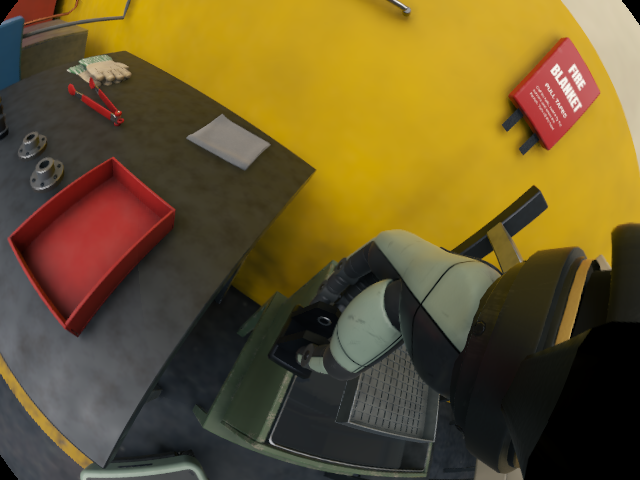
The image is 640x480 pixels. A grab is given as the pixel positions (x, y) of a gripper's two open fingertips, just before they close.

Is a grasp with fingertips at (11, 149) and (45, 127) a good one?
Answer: No

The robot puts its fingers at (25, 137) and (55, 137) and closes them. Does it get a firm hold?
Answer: No

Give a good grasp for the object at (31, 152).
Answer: [[14, 159], [51, 139]]

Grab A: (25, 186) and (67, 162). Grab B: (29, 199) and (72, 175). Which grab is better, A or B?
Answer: A

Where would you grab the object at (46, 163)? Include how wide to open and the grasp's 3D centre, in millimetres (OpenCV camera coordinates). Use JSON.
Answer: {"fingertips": [[26, 189], [69, 166]], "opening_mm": 88, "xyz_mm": [-418, -96, 165]}

